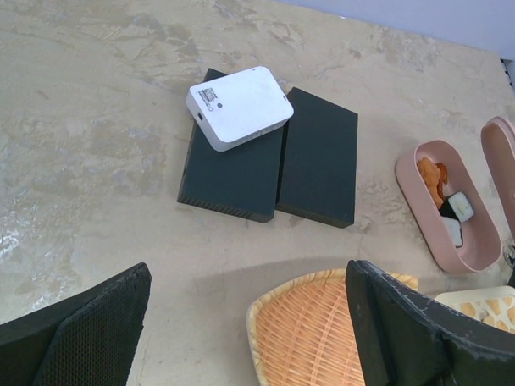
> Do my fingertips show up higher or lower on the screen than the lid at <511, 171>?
lower
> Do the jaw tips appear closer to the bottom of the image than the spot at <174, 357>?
no
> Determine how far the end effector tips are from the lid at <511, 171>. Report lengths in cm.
~36.1 cm
